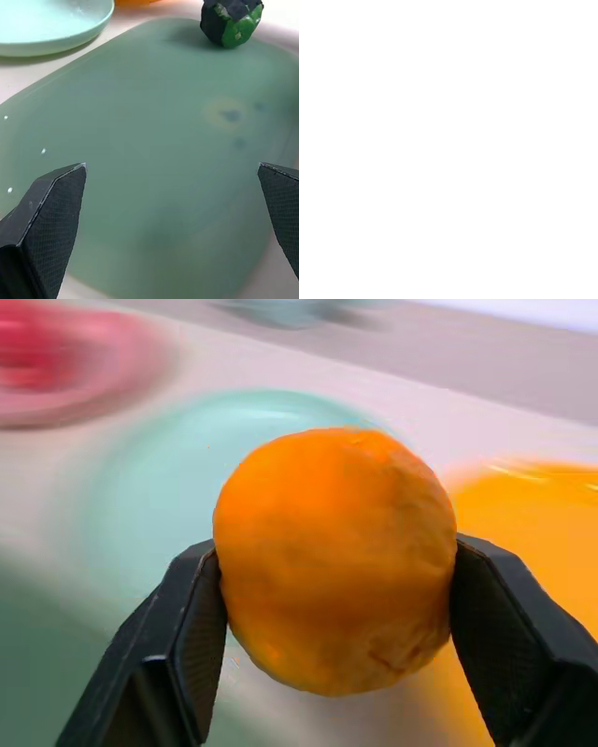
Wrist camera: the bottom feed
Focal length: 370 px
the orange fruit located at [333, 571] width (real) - 5 cm
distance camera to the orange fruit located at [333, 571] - 7 cm
